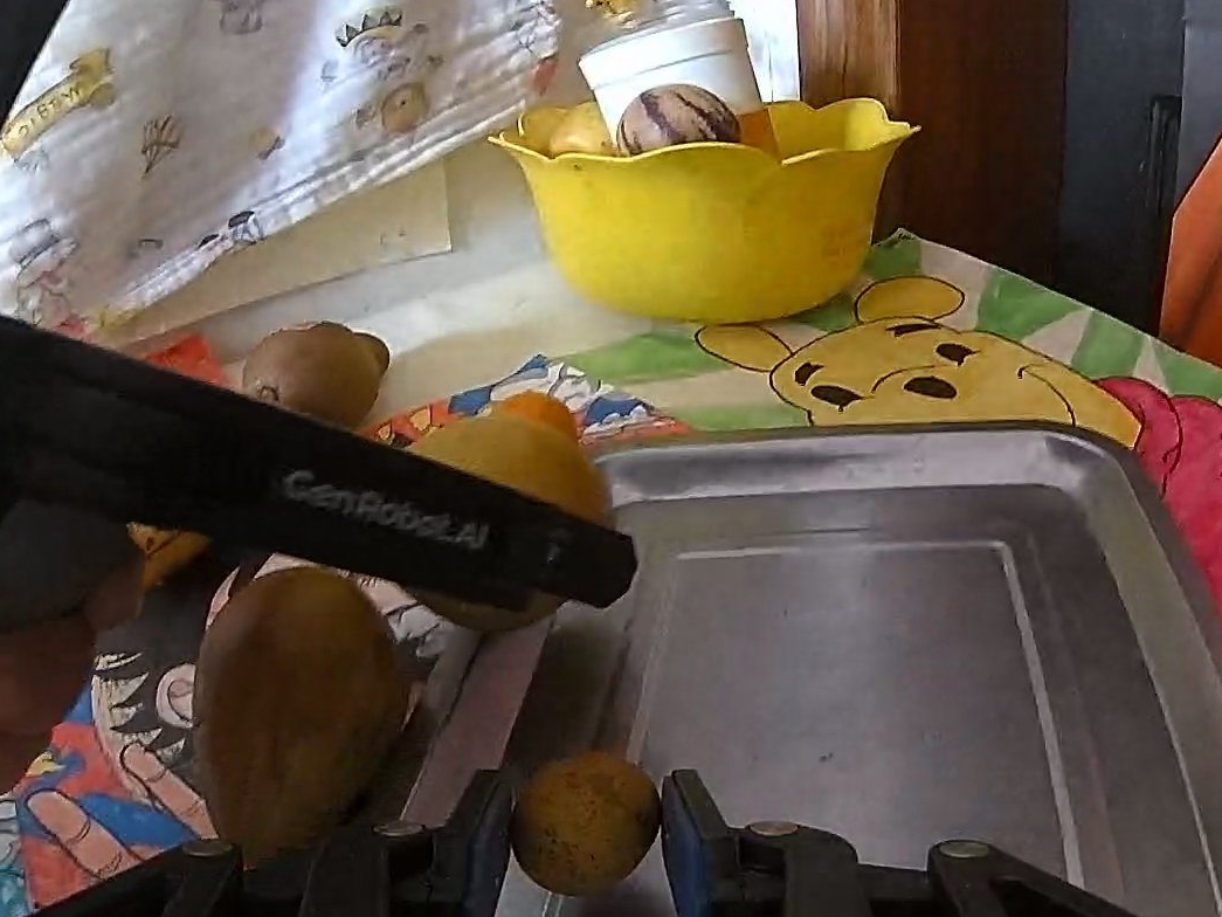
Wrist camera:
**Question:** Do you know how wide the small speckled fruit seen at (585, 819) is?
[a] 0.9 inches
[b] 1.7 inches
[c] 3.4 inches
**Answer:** a

